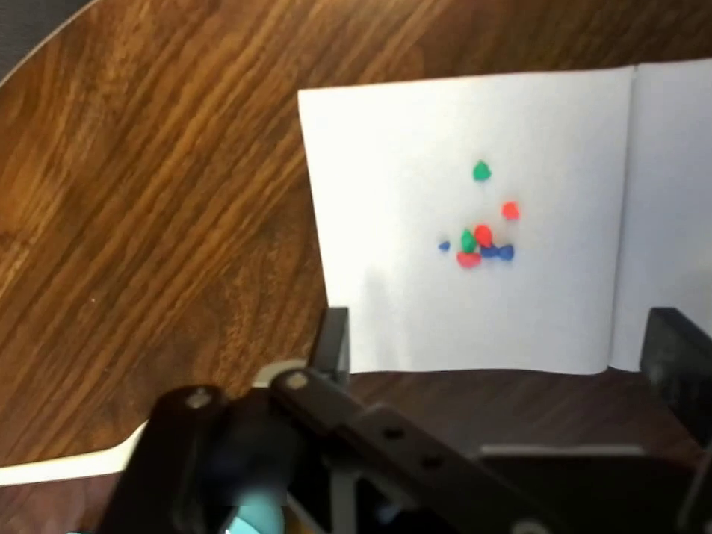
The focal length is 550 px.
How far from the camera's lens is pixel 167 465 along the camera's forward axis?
9.2cm

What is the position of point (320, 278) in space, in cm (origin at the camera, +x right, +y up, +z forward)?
(-1.4, -0.5, 22.5)

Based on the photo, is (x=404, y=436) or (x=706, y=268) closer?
(x=404, y=436)

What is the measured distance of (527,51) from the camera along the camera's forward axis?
0.176 meters

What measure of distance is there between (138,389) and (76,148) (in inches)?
4.47

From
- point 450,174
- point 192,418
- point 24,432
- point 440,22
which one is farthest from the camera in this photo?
point 24,432

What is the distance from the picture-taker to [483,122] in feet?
0.617

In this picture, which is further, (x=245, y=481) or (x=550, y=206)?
(x=550, y=206)

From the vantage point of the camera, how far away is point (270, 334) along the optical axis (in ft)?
0.788

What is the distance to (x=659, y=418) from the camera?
0.233m

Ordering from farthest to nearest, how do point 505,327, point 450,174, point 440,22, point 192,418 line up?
point 505,327 > point 450,174 > point 440,22 > point 192,418

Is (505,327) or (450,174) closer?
(450,174)

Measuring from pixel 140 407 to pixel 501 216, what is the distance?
0.191 meters

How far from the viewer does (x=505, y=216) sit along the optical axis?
20.2cm

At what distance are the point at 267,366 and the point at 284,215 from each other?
0.239ft

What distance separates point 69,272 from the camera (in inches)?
9.44

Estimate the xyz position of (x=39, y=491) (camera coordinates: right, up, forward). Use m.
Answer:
(-0.169, -0.120, 0.306)

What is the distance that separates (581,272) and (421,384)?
8.4 centimetres

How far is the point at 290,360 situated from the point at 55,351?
0.109 meters

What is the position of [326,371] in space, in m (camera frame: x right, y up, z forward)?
(-0.006, -0.024, 0.125)

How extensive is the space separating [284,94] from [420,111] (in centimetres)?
4.8

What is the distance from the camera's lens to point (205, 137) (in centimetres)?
20.5

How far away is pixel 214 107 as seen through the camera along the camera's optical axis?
0.655 ft
